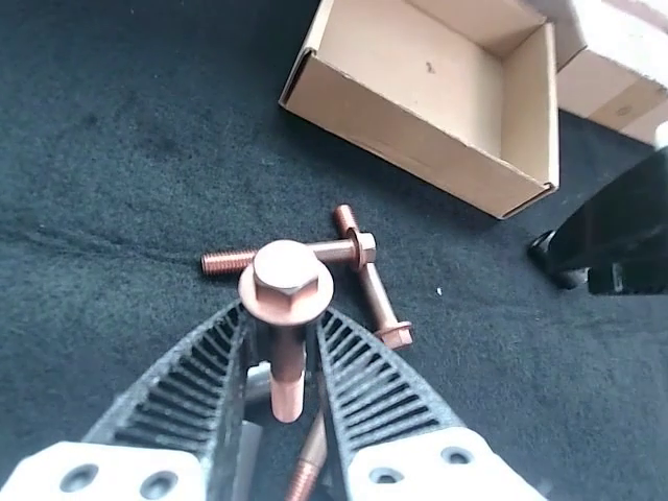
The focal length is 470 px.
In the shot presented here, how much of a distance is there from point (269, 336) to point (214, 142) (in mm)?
135

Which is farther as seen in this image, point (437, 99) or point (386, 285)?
point (437, 99)

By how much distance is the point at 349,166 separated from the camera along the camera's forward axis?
250 millimetres

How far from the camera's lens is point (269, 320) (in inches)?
4.14

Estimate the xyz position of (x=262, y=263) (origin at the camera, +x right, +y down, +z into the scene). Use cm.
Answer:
(-1.3, 0.4, 10.4)

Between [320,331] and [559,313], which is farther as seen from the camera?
[559,313]

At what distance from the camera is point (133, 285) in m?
0.18

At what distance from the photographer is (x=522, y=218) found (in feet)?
0.95

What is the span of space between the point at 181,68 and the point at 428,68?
15.8 cm

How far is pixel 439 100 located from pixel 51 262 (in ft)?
0.77

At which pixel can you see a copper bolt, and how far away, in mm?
(286, 282), 102 mm

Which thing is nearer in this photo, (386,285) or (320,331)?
(320,331)

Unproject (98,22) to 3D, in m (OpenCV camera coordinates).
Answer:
(-0.105, -0.104, 0.223)

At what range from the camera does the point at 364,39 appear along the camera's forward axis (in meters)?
0.29

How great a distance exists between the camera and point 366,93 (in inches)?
8.91

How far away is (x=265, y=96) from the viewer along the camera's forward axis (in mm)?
246

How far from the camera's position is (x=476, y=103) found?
314mm

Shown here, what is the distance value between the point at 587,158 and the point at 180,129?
293mm
